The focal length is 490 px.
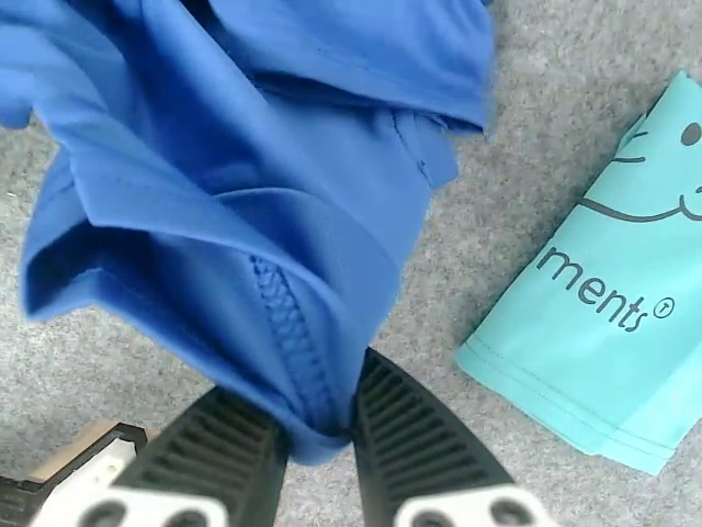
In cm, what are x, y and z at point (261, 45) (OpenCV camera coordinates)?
(-3.6, -7.8, 17.8)

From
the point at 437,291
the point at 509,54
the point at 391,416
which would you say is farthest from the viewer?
the point at 437,291

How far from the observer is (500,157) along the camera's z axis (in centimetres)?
24.0

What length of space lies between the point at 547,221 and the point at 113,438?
0.253m

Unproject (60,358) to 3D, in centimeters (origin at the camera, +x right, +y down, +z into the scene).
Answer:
(-15.1, 4.7, 24.9)

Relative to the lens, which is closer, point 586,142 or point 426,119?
point 426,119

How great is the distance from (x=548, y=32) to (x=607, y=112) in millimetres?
48

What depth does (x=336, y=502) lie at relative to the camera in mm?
289

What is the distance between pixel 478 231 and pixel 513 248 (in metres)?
0.021

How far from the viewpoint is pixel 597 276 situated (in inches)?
9.27

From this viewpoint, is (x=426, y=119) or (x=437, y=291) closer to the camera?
(x=426, y=119)

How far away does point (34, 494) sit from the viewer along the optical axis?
0.882 feet

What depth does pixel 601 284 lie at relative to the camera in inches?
9.32

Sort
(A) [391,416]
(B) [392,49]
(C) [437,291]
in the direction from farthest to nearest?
(C) [437,291] > (B) [392,49] > (A) [391,416]

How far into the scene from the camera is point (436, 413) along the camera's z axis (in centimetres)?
10.1

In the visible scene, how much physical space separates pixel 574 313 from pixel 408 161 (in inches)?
4.39

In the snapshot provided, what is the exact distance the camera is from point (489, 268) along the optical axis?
0.837ft

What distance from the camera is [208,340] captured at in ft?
0.355

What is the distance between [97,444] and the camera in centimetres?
26.3

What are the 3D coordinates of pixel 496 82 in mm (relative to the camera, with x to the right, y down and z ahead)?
(62, -84, 230)

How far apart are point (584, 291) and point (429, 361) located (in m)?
0.086

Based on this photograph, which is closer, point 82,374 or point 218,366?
point 218,366

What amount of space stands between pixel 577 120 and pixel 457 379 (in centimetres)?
14.5
